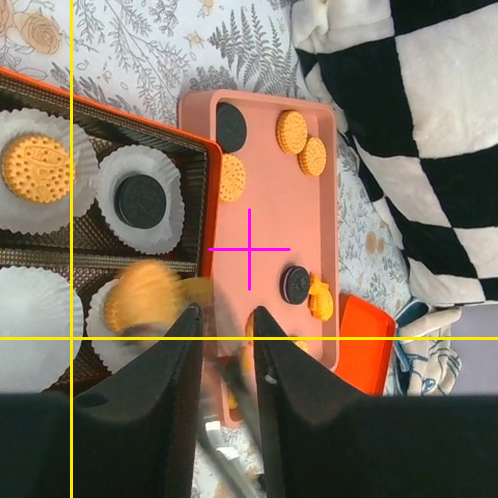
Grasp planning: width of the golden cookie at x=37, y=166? To fit around the golden cookie at x=37, y=166, the fingers should spread 4.9 cm.
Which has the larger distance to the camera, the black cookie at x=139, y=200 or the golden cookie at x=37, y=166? Between the black cookie at x=139, y=200 and the golden cookie at x=37, y=166, the one lying at greater depth is the black cookie.
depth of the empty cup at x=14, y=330 The empty cup at x=14, y=330 is at a depth of 31.0 cm.
